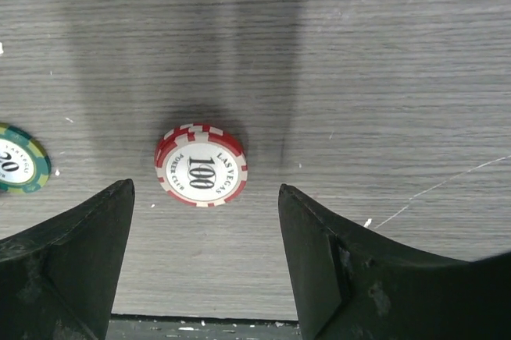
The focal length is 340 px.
> The green chip @ (7, 157) is how far from the red-and-white chip @ (200, 157)? Measure in cm.
9.2 centimetres
> Find the distance between the red-and-white chip @ (200, 157) and the camera. Measure in cm.
14.4 centimetres
> Across, is the red-and-white chip @ (200, 157) bigger than 6.4 centimetres?
Nope
